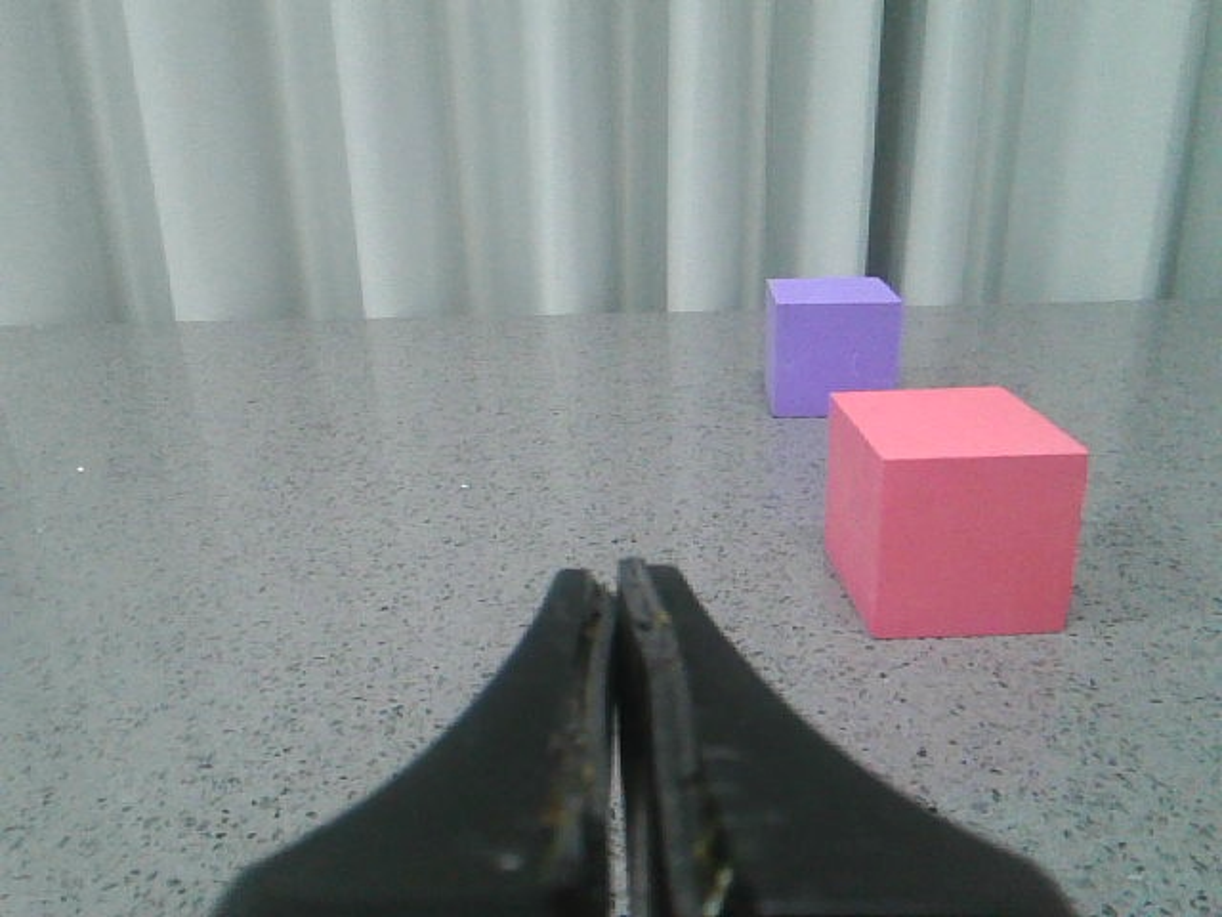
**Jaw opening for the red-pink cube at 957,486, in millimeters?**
80 millimeters

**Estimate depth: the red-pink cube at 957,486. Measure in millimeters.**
272 millimeters

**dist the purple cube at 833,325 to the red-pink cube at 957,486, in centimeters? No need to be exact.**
20 centimeters

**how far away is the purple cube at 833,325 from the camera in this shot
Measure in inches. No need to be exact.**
18 inches

